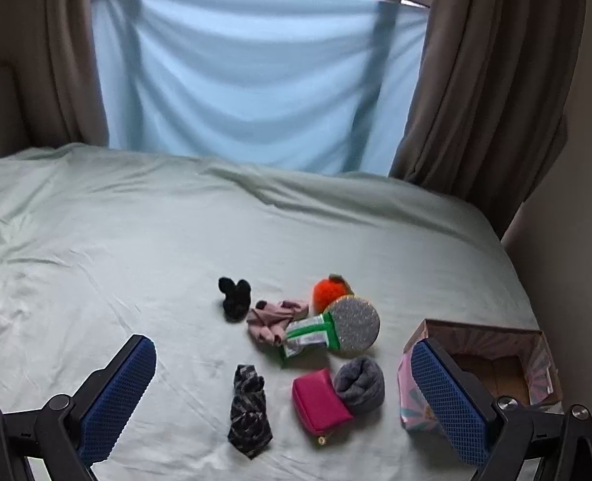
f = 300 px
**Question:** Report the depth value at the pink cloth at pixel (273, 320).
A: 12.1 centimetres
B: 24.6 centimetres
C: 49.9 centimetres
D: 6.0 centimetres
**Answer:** C

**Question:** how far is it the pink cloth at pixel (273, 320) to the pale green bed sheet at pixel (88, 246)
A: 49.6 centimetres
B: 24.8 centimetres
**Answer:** A

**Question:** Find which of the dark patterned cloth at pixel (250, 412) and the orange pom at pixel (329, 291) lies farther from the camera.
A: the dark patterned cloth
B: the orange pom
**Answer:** B

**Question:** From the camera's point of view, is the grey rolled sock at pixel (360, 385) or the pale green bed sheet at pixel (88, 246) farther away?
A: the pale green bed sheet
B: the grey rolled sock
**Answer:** A

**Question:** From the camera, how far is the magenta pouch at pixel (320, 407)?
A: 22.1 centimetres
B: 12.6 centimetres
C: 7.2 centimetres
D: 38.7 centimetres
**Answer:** D

